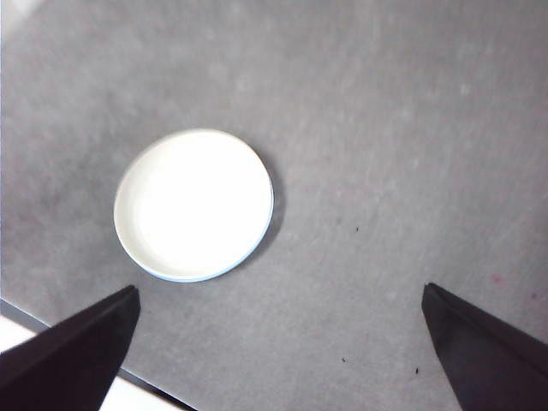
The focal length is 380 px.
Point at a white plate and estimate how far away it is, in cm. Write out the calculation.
Location: (194, 200)
Opposite edges: (136, 262), (250, 148)
Apparent size = sqrt((250 - 136)^2 + (262 - 148)^2) = 161 px
Physical size ≈ 20.2 cm
Depth = focal length * physical size / apparent size = 380 * 20.2 / 161 = 47.7 cm
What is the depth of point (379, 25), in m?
0.616
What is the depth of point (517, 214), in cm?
44.9
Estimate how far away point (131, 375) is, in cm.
43.7
